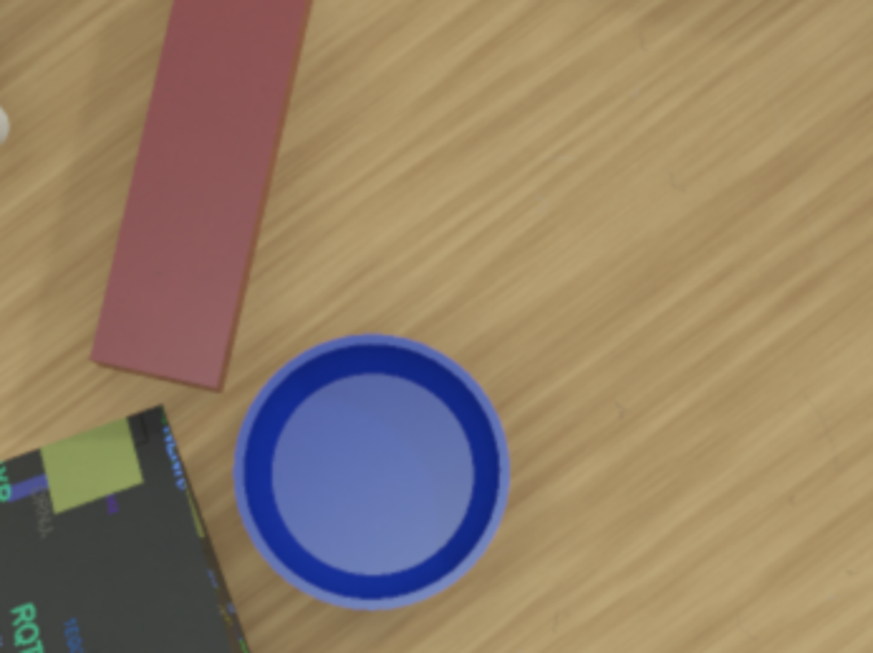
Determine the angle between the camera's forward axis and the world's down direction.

7 deg

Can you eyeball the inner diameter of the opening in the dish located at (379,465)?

6cm

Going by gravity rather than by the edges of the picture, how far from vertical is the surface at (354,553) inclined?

90 deg

